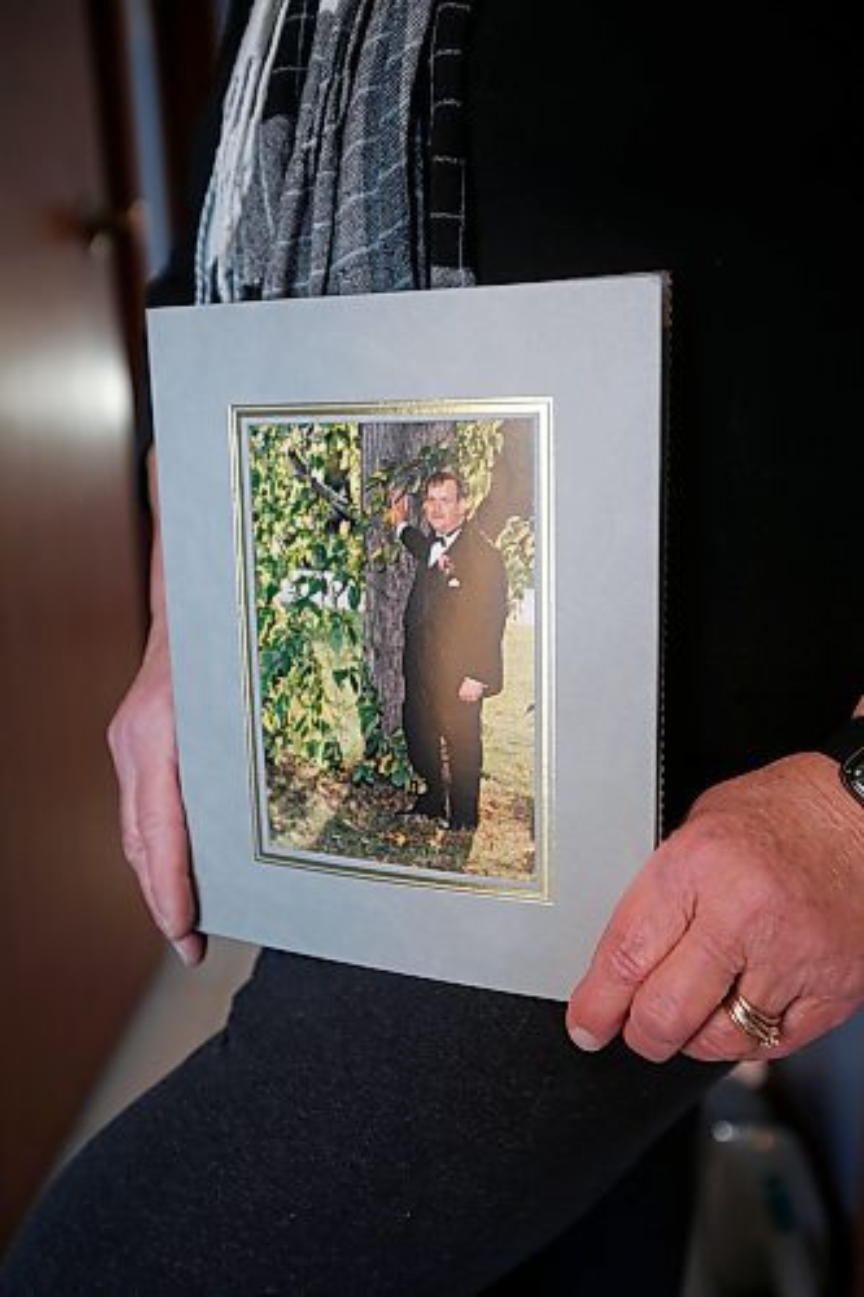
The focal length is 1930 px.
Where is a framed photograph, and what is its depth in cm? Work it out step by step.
Position in the image: (419, 618)
Edges: (413, 297), (424, 976)
Span in the image = √((424 - 413)² + (976 - 297)²) = 679 px
Actual span ≈ 24.8 cm
Distance from the camera = focal length × actual span / span in the image = 1930 × 24.8 / 679 = 70.5 cm
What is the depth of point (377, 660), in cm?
71.2
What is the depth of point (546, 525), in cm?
67.7
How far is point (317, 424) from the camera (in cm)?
70.5
